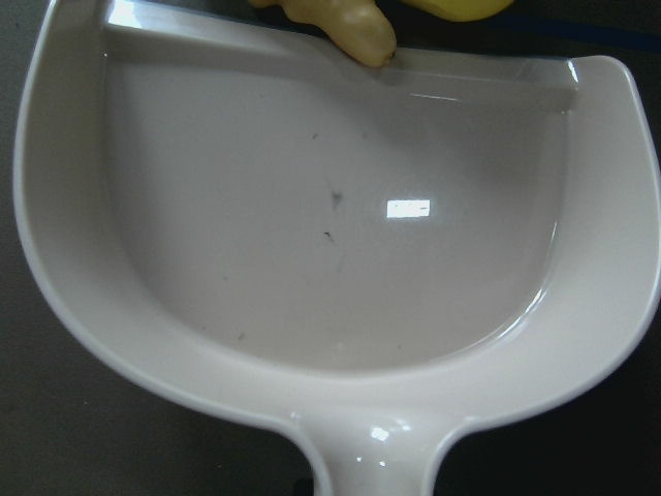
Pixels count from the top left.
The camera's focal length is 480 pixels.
Question: For this image, is the point at (170, 116) less than 10 centimetres away from the camera?
Answer: no

Question: how far between the point at (66, 366) and the point at (268, 217)
No need to be exact. Reply in plain English.
Answer: Straight-line distance, the point at (66, 366) to the point at (268, 217): 10 centimetres.

Question: what depth is the point at (66, 366) at
No need to be exact. Reply in plain English.
Answer: In camera coordinates, the point at (66, 366) has a depth of 19 centimetres.

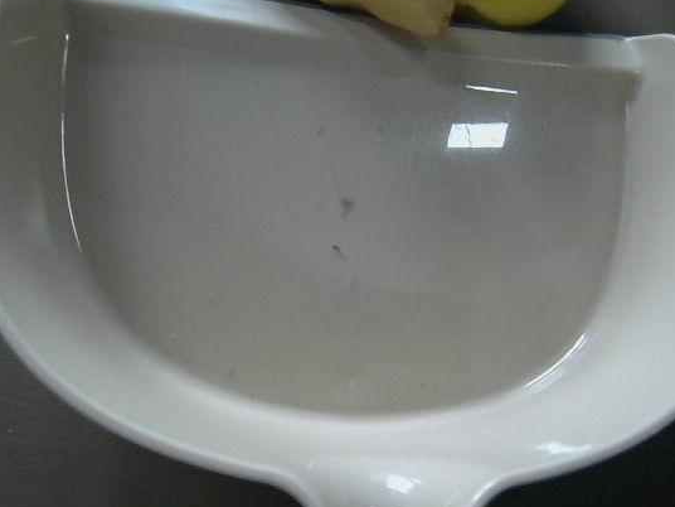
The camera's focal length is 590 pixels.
Question: For this image, is the point at (588, 178) less than 16 centimetres away from the camera?
Answer: no

Question: how far between the point at (300, 130) and the point at (634, 421)
No need to be exact. Reply in plain English.
Answer: Straight-line distance, the point at (300, 130) to the point at (634, 421): 15 centimetres.

Question: what depth is the point at (233, 372) at
No need to be exact. Reply in plain English.
Answer: In camera coordinates, the point at (233, 372) has a depth of 19 centimetres.

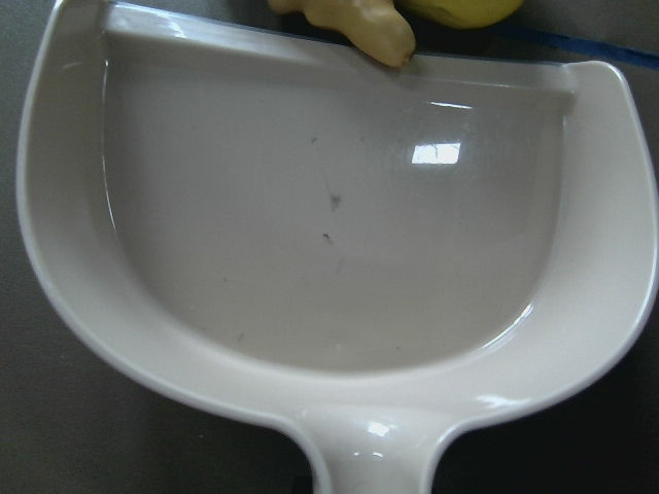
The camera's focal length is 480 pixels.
Question: For this image, is the point at (475, 310) less than 10 centimetres away from the camera?
Answer: no

Question: how far between the point at (446, 103) and the point at (475, 310)
No need to be exact. Reply in plain English.
Answer: Straight-line distance, the point at (446, 103) to the point at (475, 310): 10 centimetres.

Question: what depth is the point at (148, 161) at
No need to be exact. Reply in plain English.
Answer: In camera coordinates, the point at (148, 161) has a depth of 21 centimetres.

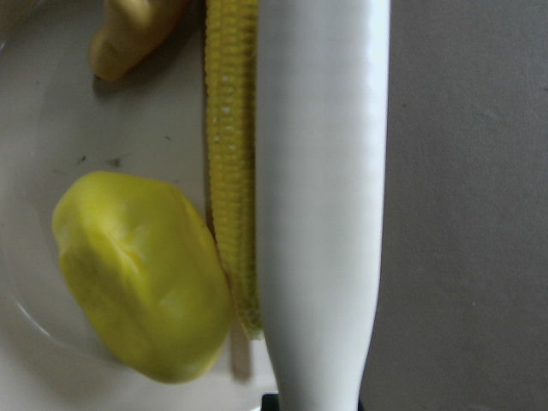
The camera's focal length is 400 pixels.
Question: For this image, is the point at (23, 80) less than 10 centimetres away from the camera?
Answer: no

Question: how far between the point at (258, 31) and the point at (118, 383)
No need to be exact. Reply in plain English.
Answer: Straight-line distance, the point at (258, 31) to the point at (118, 383): 19 centimetres.

Question: what depth is the point at (118, 383) at
No need to be exact. Reply in plain English.
Answer: In camera coordinates, the point at (118, 383) has a depth of 21 centimetres.

